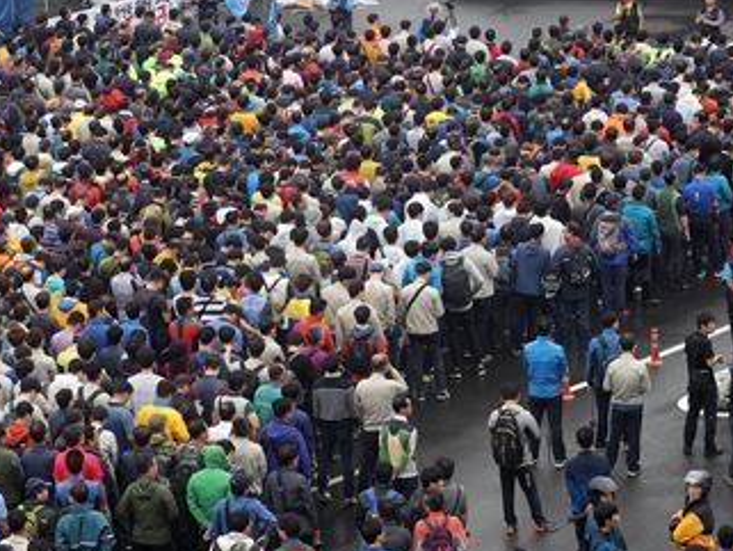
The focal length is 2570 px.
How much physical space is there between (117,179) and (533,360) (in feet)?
22.9

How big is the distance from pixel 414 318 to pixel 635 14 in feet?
47.5

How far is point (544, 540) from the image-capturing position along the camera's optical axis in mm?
20412

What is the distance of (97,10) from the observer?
126ft

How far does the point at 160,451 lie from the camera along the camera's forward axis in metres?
19.3

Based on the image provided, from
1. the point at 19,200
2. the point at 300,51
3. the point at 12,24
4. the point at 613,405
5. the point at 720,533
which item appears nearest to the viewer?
the point at 720,533

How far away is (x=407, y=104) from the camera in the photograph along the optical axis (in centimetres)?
2912

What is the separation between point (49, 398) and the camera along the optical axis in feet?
66.2

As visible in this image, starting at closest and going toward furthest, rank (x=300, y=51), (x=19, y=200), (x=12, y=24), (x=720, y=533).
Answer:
(x=720, y=533) → (x=19, y=200) → (x=300, y=51) → (x=12, y=24)

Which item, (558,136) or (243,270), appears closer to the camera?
(243,270)

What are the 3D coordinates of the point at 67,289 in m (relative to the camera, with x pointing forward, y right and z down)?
(23.08, -2.68, 0.12)

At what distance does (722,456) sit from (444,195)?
4710 millimetres

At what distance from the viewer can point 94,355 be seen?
21055 millimetres

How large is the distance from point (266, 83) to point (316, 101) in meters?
1.44

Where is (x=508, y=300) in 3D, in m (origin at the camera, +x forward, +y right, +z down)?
(24.27, 1.34, 0.24)

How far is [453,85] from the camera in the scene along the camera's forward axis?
2979 cm

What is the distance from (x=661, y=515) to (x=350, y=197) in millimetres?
5701

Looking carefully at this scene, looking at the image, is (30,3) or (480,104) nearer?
(480,104)

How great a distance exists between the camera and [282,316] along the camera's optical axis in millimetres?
22225

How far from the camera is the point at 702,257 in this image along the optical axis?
2648 centimetres

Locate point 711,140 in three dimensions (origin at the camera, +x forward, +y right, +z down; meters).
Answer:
(25.88, 3.49, -1.36)

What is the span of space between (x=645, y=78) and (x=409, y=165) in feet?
16.8

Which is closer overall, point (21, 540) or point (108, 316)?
point (21, 540)
